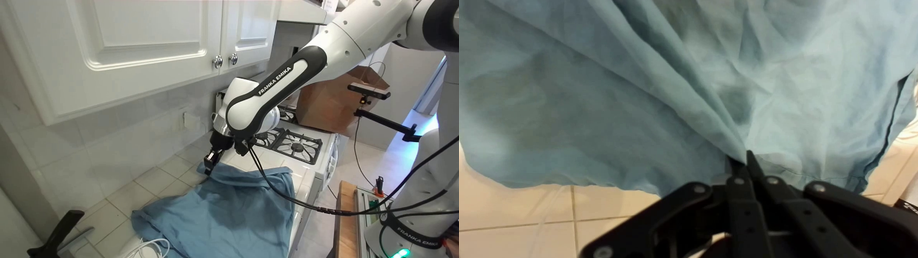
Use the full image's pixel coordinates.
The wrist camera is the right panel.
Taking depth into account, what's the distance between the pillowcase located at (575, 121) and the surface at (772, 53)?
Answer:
The distance of the pillowcase located at (575, 121) from the surface at (772, 53) is about 16.6cm.
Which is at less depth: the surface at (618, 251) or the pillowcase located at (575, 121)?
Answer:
For the surface at (618, 251) versus the pillowcase located at (575, 121), closer to the camera is the surface at (618, 251).
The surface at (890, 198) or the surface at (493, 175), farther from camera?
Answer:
Between the surface at (890, 198) and the surface at (493, 175), the more distant from the lens is the surface at (890, 198).
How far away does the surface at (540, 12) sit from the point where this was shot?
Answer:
In camera coordinates, the surface at (540, 12) has a depth of 17.6cm.
